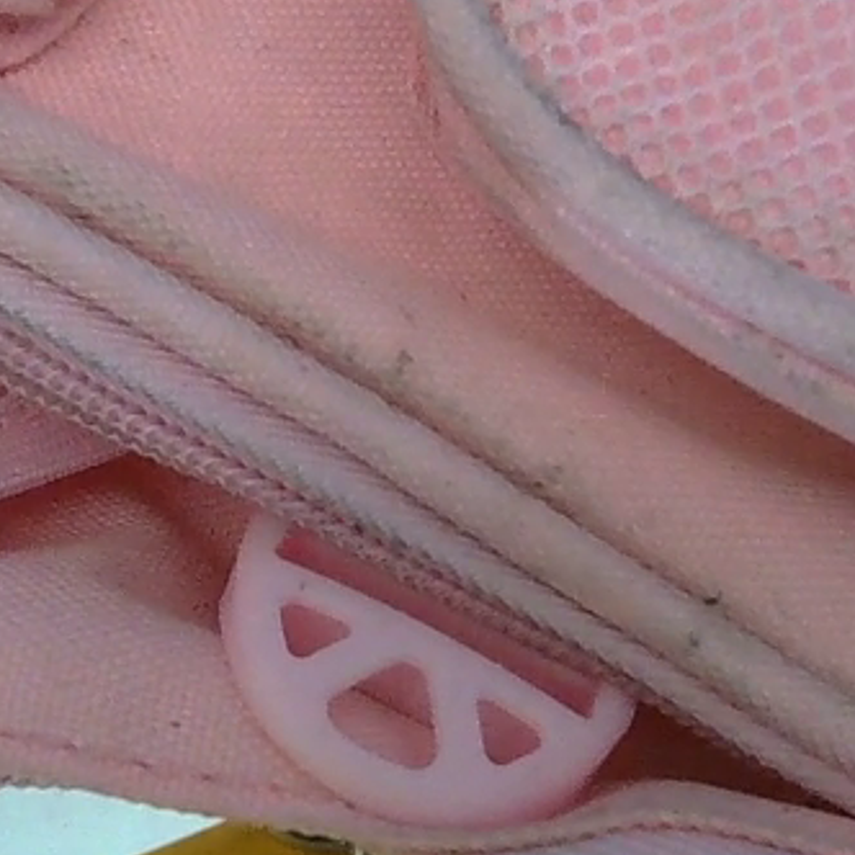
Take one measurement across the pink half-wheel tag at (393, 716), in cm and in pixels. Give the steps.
Actual size ≈ 1.5 cm
Edges: (351, 803), (447, 609)
Apparent size = √((447 − 351)² + (803 − 609)²) = 216 px
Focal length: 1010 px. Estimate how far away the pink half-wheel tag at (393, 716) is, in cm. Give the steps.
Distance from the camera = focal length × actual size ÷ apparent size = 1010 × 1.5 ÷ 216 = 7.0 cm
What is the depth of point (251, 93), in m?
0.08
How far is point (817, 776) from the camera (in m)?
0.07
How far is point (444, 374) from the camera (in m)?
0.07
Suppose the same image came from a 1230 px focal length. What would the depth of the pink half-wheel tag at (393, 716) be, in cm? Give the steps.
Distance from the camera = focal length × actual size ÷ apparent size = 1230 × 1.5 ÷ 216 = 8.5 cm
